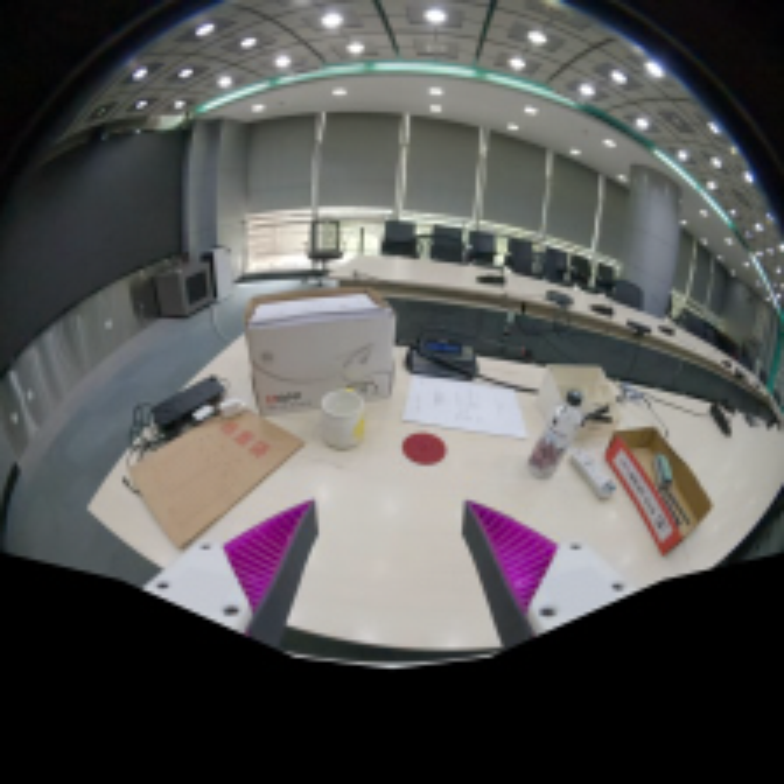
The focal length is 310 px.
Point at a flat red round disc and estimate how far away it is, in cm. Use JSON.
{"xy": [425, 449], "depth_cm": 61.0}
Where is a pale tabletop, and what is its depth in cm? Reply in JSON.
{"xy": [386, 498], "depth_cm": 50.4}
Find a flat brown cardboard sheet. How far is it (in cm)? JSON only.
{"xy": [211, 474], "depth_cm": 49.0}
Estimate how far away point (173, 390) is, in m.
1.974
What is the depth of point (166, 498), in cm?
41.6
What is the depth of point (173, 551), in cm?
34.0
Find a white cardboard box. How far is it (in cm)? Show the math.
Position in the image: (320, 344)
Edge pixels: (249, 357), (395, 339)
Span in pixels = √((395 - 249)² + (357 - 339)²) = 147 px
Physical span ≈ 30.9 cm
Distance = focal length · physical span / span in pixels = 310 · 30.9 / 147 = 65.2 cm
